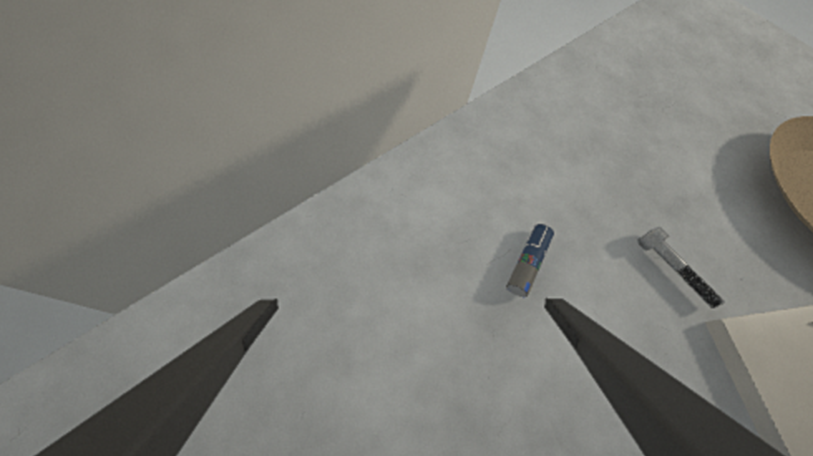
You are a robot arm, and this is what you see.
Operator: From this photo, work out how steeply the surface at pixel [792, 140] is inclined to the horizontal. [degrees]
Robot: Around 32 degrees.
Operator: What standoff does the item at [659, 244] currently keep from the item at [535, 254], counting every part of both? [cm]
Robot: Around 8 centimetres.
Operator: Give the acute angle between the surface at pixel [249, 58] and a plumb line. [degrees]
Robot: Around 0 degrees.
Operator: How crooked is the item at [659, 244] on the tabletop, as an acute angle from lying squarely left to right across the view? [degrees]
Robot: Around 56 degrees.
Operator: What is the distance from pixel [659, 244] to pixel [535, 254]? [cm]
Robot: Around 12 centimetres.
